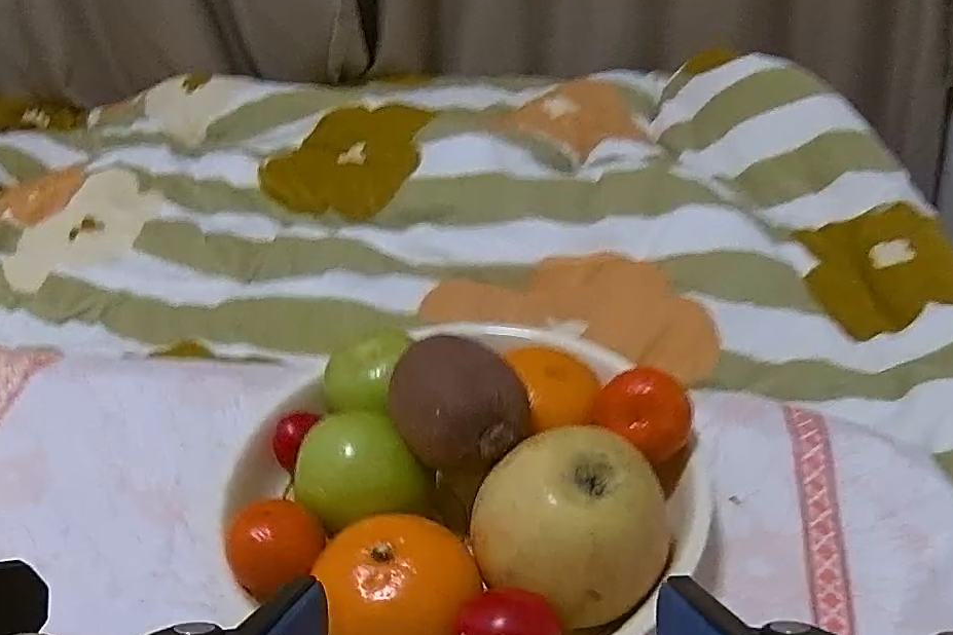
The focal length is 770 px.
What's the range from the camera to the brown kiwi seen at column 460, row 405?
About 27.5cm
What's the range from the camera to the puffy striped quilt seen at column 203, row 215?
About 94.5cm
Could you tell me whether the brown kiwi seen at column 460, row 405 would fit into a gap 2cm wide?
No
